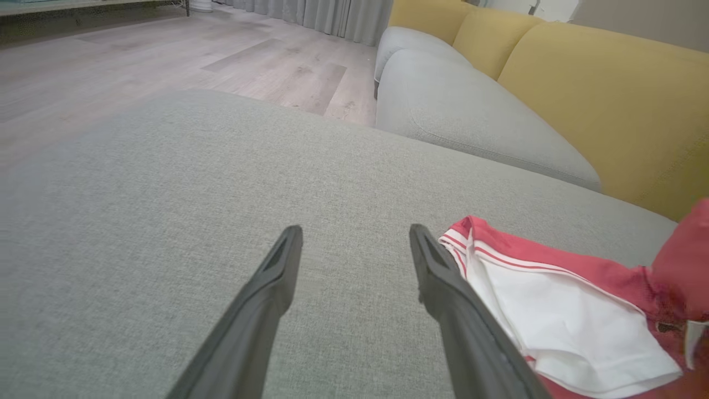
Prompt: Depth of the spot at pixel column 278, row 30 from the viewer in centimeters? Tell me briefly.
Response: Roughly 268.8cm from the viewpoint.

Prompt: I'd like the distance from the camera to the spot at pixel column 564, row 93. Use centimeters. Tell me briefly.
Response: Somewhere near 95.4cm.

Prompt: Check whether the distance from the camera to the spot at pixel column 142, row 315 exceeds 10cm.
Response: yes

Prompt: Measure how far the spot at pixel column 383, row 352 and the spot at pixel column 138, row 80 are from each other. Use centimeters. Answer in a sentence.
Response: It's about 157.8cm.

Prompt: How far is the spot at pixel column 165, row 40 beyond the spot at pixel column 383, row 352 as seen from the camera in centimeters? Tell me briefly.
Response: 149.9cm behind.

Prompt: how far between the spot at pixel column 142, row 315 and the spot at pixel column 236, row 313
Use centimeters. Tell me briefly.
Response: Around 14.6cm.

